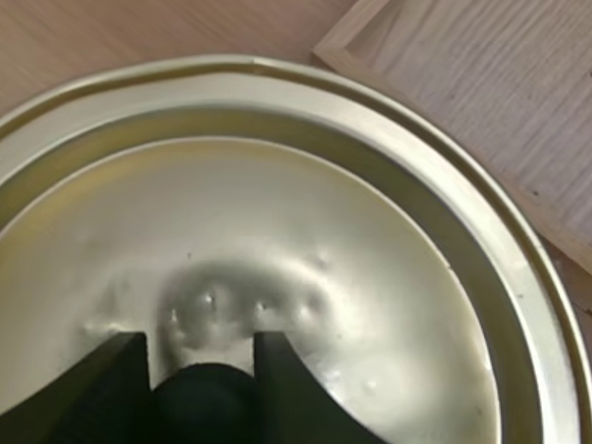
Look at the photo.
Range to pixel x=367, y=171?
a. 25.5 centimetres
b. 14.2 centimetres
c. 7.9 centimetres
b
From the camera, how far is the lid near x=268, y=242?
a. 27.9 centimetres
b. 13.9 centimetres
b
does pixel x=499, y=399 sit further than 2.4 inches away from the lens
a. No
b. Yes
b
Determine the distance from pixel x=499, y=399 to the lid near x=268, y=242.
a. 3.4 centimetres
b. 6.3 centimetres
b
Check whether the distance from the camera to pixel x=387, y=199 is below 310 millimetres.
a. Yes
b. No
a
